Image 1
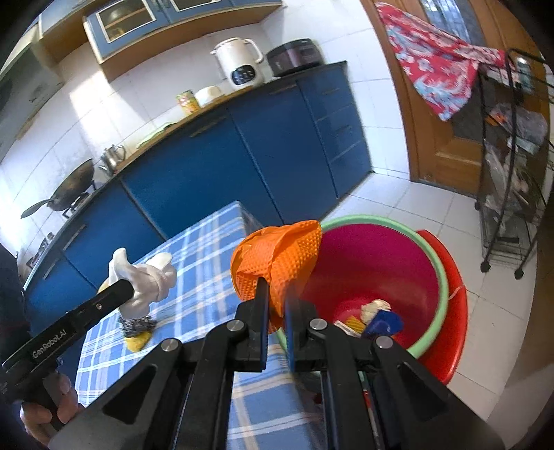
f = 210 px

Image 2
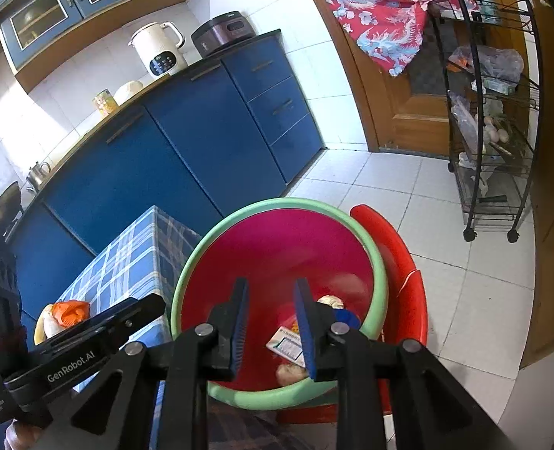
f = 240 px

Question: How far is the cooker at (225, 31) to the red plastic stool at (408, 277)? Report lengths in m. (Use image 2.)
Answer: 1.251 metres

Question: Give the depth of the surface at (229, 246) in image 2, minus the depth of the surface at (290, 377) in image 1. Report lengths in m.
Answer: 0.149 metres

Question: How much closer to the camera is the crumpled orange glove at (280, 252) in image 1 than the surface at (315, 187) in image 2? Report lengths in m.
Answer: 1.062 metres

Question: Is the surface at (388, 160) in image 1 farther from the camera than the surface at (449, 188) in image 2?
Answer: yes

